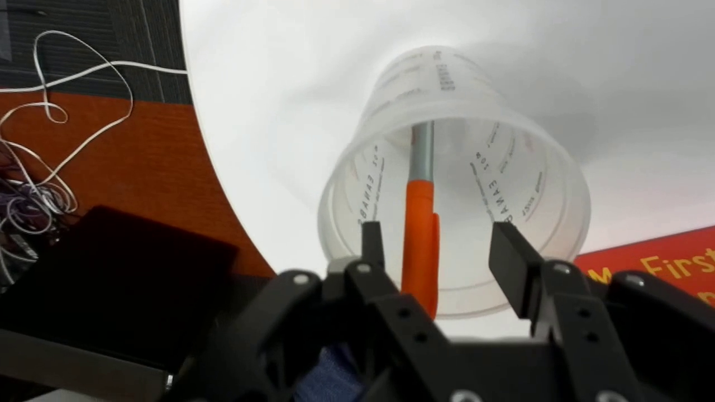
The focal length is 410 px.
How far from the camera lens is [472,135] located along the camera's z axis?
24.6 centimetres

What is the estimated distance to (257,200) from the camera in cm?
28.9

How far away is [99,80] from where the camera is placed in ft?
3.220

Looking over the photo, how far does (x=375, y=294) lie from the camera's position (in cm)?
10.8

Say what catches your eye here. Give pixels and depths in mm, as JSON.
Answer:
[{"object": "red open-topped carton", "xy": [670, 262], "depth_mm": 265}, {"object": "marker", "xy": [420, 240], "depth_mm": 170}]

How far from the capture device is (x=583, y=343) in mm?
86

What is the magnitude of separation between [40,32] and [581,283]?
1207 mm

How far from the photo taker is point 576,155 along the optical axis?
252mm

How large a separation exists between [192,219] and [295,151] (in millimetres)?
1062

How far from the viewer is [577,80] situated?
8.87 inches

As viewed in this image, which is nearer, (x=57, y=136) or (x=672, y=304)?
(x=672, y=304)

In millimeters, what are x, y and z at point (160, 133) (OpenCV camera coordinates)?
(-514, -176, 1049)

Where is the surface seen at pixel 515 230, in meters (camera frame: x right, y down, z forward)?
(0.058, 0.011, 0.154)

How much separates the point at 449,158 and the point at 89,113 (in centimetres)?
109.5

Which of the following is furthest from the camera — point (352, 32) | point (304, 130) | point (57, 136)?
point (57, 136)

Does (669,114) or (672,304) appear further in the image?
(669,114)

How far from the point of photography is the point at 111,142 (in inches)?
42.49

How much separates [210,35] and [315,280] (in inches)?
6.81
